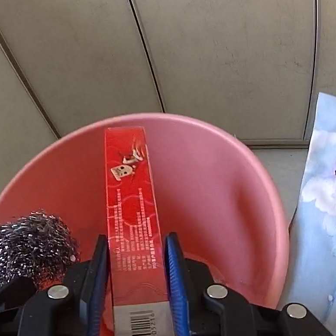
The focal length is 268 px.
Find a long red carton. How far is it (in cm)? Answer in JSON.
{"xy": [132, 191], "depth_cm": 13.6}
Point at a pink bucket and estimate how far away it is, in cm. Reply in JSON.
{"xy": [266, 182], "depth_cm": 15.0}
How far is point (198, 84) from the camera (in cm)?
62.0
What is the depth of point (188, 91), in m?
0.646
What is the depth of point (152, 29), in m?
0.531
